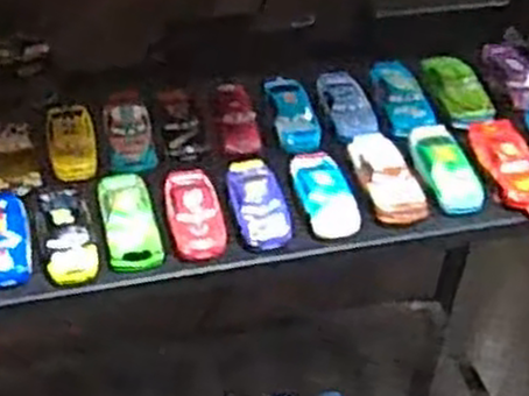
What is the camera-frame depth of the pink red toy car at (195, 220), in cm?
62.6
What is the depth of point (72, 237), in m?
0.598
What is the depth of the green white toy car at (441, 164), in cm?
64.3
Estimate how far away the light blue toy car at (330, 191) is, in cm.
63.0
